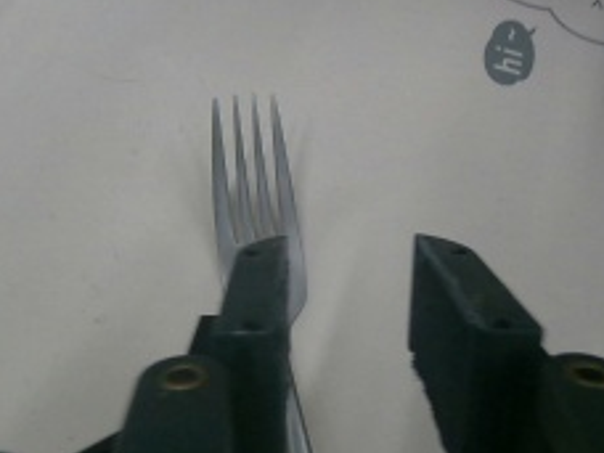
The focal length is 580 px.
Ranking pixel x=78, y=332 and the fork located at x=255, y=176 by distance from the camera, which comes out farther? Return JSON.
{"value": "fork located at x=255, y=176"}
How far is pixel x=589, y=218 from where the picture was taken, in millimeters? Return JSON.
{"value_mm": 189}
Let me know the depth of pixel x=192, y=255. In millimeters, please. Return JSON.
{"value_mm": 165}
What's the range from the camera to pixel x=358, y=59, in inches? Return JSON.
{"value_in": 8.0}
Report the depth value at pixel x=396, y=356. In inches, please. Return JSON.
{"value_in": 6.4}
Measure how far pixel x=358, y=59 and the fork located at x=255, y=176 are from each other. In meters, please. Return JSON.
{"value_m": 0.060}
